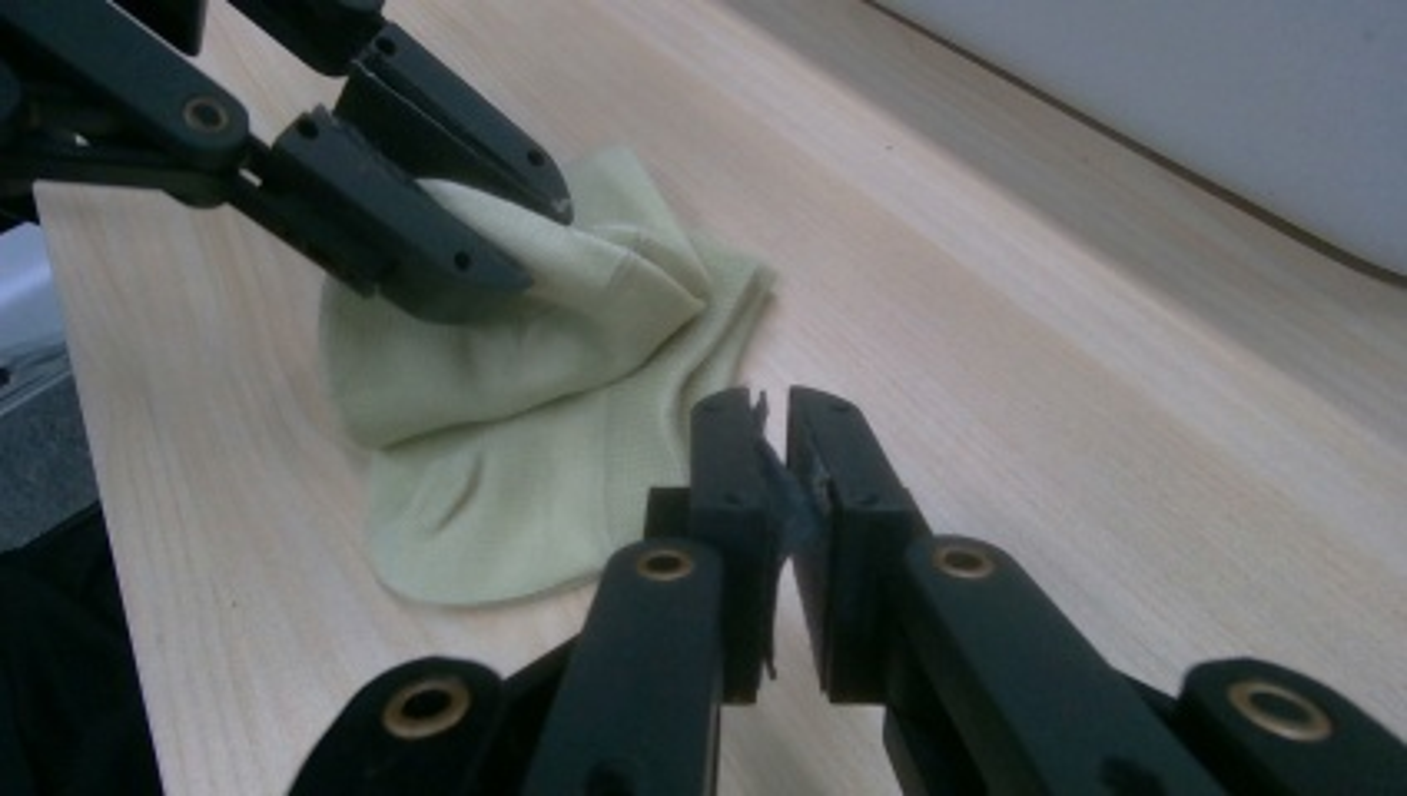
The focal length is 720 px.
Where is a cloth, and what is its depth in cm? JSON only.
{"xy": [516, 409], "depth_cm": 15.7}
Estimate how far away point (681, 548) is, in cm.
6.7
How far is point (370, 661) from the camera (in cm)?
13.9
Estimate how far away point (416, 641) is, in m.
0.14
